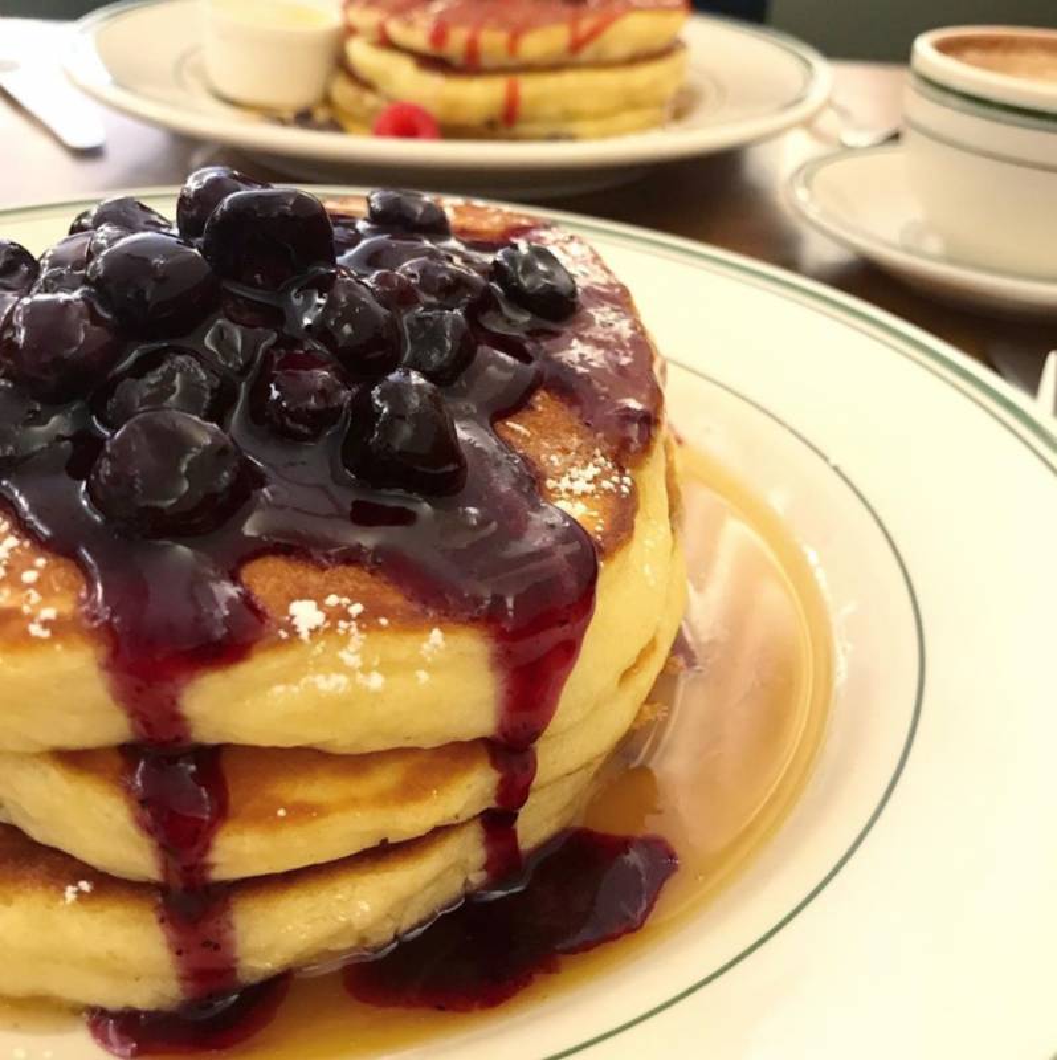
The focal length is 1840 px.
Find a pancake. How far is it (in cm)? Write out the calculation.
Location: (518, 89)
Edges: (338, 92), (674, 92)
Span in the image = 674 - 338 = 336 px
Actual span ≈ 11.8 cm
Depth = focal length × actual span / span in the image = 1840 × 11.8 / 336 = 64.6 cm
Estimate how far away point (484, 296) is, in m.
0.36
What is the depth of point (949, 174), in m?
0.56
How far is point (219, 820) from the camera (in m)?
0.30
